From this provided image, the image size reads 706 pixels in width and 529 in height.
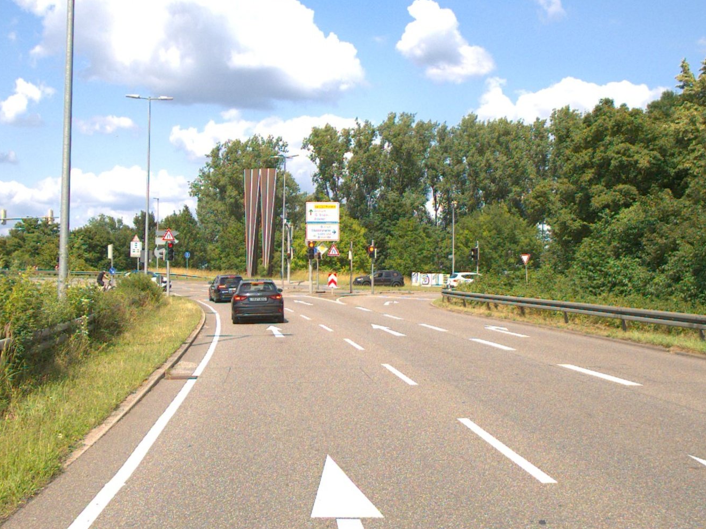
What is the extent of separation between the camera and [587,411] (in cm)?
1021

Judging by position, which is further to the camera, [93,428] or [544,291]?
[544,291]

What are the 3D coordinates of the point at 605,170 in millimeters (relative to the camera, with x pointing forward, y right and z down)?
(50798, 14495, -5153)

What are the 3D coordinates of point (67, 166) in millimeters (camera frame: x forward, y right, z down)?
(14521, -4886, -1596)

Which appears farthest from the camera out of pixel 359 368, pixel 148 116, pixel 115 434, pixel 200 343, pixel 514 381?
pixel 148 116

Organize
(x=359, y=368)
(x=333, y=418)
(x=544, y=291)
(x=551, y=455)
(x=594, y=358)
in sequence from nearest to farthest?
1. (x=551, y=455)
2. (x=333, y=418)
3. (x=359, y=368)
4. (x=594, y=358)
5. (x=544, y=291)

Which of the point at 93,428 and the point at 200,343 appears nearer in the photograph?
the point at 93,428

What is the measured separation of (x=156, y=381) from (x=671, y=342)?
12.4 meters

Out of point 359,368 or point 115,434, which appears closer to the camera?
point 115,434

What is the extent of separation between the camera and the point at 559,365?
15.4m

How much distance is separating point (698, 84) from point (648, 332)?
3025 cm

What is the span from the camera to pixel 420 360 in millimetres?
16054

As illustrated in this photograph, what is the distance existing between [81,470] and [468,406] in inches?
200

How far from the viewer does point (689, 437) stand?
8612 millimetres

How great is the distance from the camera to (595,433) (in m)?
8.72

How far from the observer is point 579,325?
83.3 feet

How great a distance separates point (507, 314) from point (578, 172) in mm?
23629

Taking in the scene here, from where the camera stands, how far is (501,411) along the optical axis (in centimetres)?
997

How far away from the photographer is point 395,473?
6.83 metres

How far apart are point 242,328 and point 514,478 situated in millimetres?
19804

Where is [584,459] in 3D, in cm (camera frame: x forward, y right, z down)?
(746, 197, 159)

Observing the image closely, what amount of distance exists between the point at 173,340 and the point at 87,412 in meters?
9.05

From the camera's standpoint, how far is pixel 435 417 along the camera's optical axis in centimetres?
964
